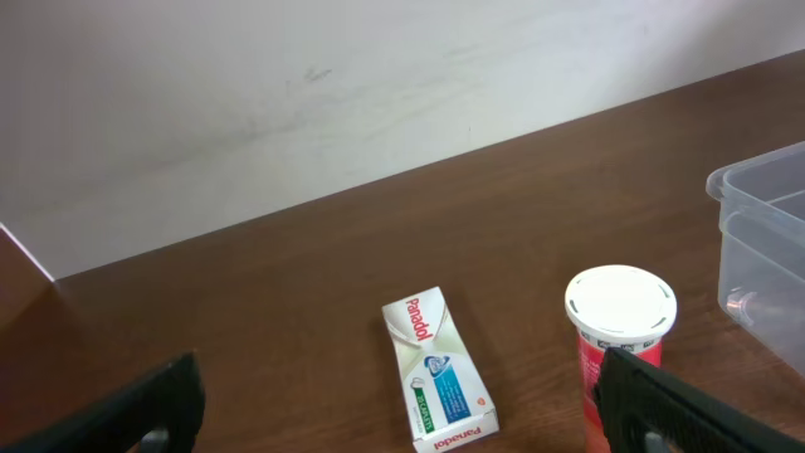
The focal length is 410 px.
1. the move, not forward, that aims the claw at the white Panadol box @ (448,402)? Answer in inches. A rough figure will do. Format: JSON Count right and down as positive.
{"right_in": 1, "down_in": 5}
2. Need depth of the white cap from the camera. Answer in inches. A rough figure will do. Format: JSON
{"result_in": 6}
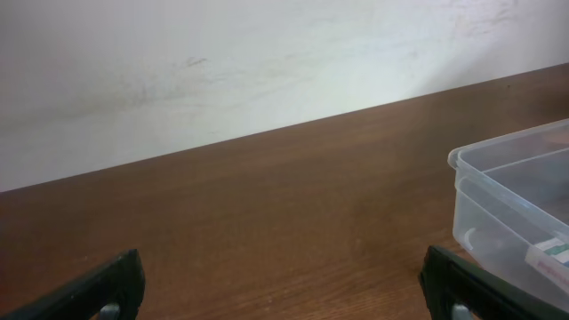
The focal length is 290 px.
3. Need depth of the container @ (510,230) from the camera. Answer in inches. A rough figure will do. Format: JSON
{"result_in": 9}
